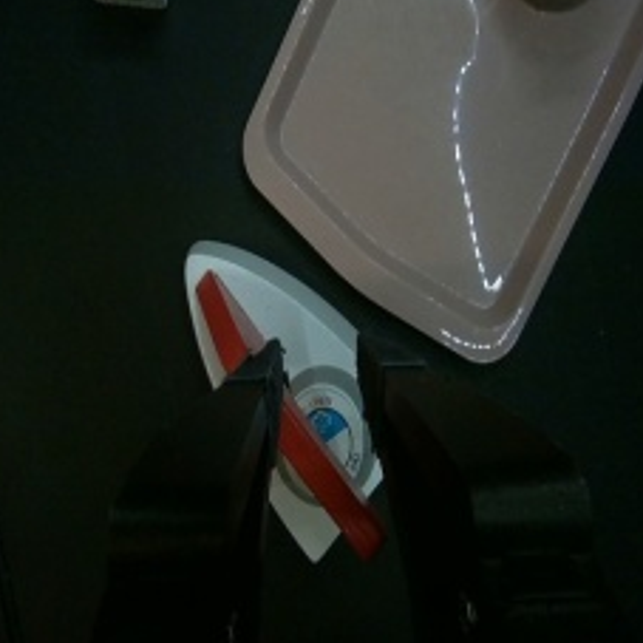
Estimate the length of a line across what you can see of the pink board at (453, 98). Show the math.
Physical size ≈ 15.5 cm
Endpoints: (292, 22), (599, 168)
Apparent size = √((599 − 292)² + (168 − 22)²) = 340 px
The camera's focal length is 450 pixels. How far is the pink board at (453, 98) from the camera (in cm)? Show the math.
Depth = focal length × physical size / apparent size = 450 × 15.5 / 340 = 20.5 cm
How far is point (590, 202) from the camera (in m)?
0.21
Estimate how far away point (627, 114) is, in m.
0.21
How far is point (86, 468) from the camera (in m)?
0.22
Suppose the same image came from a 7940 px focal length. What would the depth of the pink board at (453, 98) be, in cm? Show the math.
Depth = focal length × physical size / apparent size = 7940 × 15.5 / 340 = 362.0 cm
